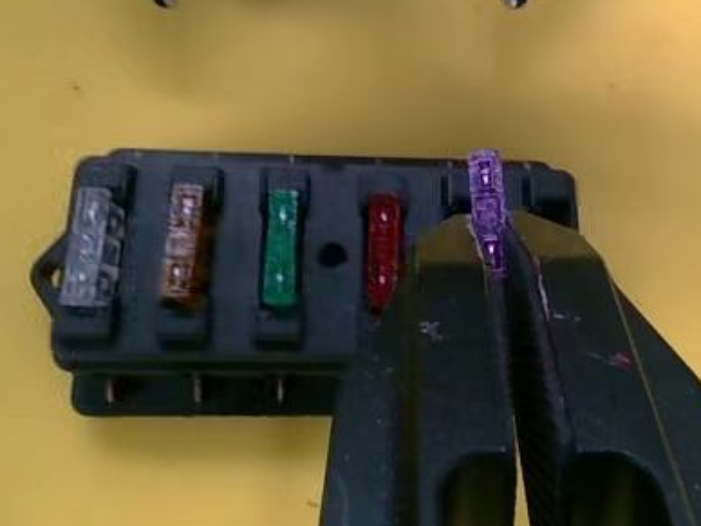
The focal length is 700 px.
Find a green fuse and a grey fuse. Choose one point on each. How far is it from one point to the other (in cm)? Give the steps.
Green fuse: at (277, 250), depth ≈ 11.5 cm
Grey fuse: at (91, 246), depth ≈ 11.2 cm
Offset across the image ≈ 2.9 cm
Depth offset = 11.5 - 11.2 = 0.3 cm
Straight-line distance = √(offset across the image² + depth offset²) = √(2.9² + 0.3²) = 2.9 cm
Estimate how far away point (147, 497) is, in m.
0.129
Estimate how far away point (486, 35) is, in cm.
16.9
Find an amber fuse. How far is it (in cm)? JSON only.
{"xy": [186, 239], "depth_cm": 11.4}
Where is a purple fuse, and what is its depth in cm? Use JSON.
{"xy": [486, 196], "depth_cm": 10.4}
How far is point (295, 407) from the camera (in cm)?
12.8
